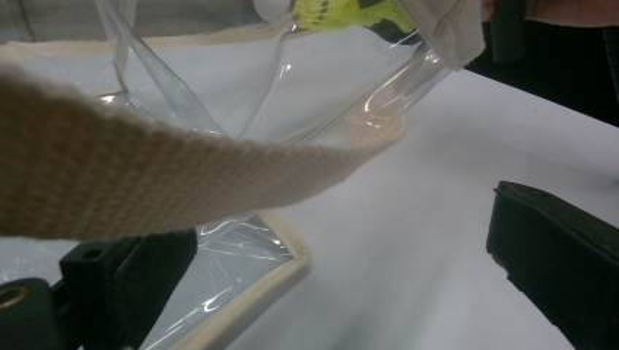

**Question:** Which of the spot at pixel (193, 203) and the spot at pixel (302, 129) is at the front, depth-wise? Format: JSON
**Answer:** {"answer": "spot at pixel (193, 203)"}

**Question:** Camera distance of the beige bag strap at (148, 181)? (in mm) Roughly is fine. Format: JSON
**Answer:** {"answer_mm": 38}

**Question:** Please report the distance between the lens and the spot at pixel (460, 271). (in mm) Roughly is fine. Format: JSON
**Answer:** {"answer_mm": 196}

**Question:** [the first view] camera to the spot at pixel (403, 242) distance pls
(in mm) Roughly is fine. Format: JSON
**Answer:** {"answer_mm": 207}

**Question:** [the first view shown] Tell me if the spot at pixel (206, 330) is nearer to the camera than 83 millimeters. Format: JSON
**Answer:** {"answer": false}

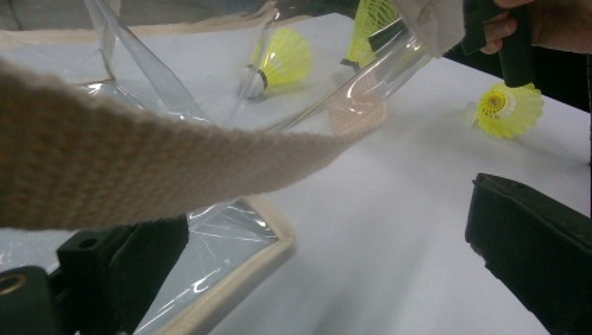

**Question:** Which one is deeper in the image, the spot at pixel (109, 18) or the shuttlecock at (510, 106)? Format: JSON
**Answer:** {"answer": "shuttlecock at (510, 106)"}

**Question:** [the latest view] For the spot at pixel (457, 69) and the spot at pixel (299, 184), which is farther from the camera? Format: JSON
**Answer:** {"answer": "spot at pixel (457, 69)"}

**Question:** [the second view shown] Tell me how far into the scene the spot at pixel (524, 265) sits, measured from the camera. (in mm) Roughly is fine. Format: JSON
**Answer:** {"answer_mm": 70}

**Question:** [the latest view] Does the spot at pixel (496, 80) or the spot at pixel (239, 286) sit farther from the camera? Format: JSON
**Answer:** {"answer": "spot at pixel (496, 80)"}

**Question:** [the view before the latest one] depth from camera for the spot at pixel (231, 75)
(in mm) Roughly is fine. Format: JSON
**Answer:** {"answer_mm": 363}

